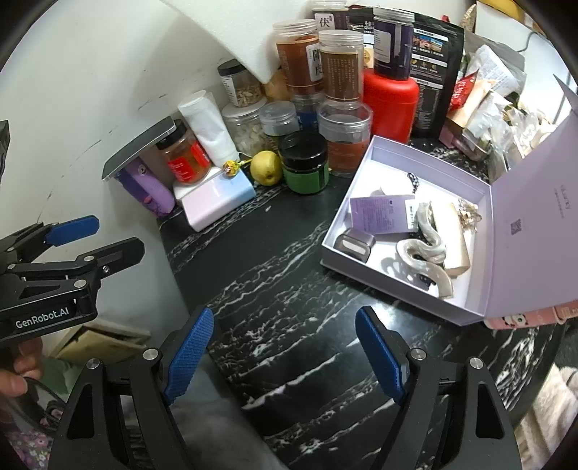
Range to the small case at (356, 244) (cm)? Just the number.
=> 24
